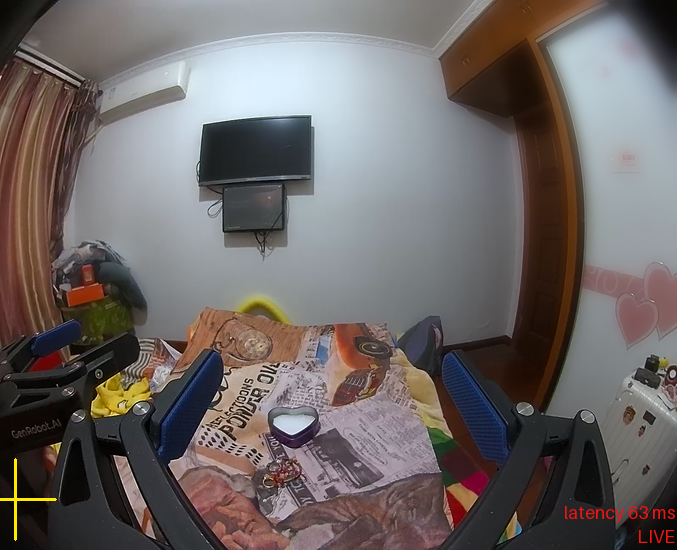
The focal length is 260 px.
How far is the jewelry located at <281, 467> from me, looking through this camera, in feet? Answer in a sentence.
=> Measured from the camera, the jewelry located at <281, 467> is 1.1 ft away.
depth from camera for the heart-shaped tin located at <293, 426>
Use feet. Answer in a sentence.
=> The camera sees the heart-shaped tin located at <293, 426> at a depth of 1.5 ft.
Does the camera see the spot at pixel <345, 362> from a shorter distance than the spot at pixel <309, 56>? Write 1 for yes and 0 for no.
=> 1
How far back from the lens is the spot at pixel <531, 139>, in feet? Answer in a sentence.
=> The camera sees the spot at pixel <531, 139> at a depth of 4.6 ft.
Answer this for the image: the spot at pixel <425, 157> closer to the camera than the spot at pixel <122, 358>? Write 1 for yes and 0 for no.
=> 0
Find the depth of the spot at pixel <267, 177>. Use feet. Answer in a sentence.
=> The distance from the camera to the spot at pixel <267, 177> is 4.9 ft.
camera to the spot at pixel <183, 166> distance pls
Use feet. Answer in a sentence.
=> From the viewpoint of this photo, the spot at pixel <183, 166> is 4.8 ft away.
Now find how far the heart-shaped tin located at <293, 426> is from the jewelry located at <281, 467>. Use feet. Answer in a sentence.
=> The 3D distance between the jewelry located at <281, 467> and the heart-shaped tin located at <293, 426> comes to 0.4 ft.
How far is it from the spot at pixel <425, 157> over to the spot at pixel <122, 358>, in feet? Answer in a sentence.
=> A straight line from the spot at pixel <425, 157> to the spot at pixel <122, 358> would be 6.3 ft long.
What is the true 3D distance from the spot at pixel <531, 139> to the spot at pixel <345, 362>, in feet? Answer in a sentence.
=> The segment joining the spot at pixel <531, 139> and the spot at pixel <345, 362> has a length of 7.2 ft.
